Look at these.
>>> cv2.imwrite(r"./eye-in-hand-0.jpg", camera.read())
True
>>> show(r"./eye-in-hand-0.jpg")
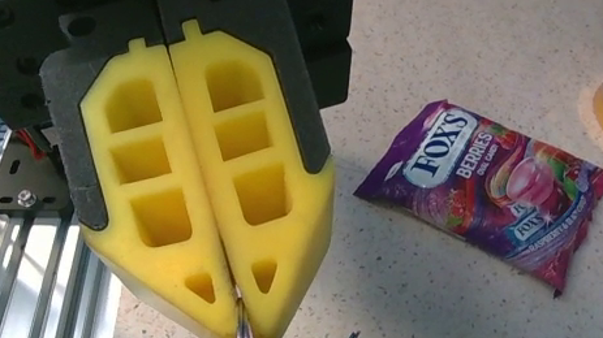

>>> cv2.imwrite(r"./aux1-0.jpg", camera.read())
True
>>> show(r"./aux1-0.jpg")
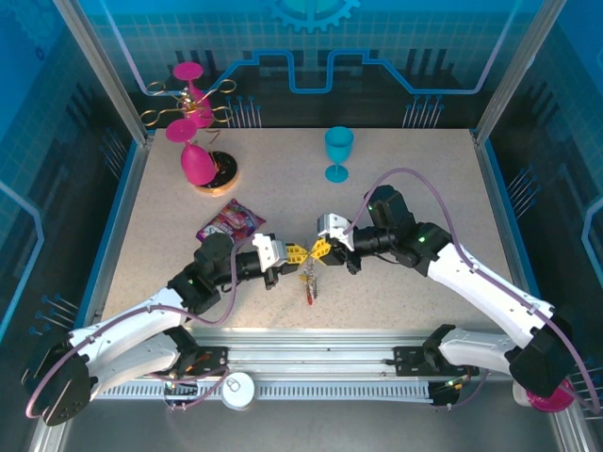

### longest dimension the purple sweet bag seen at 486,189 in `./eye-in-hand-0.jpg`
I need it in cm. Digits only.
16.4

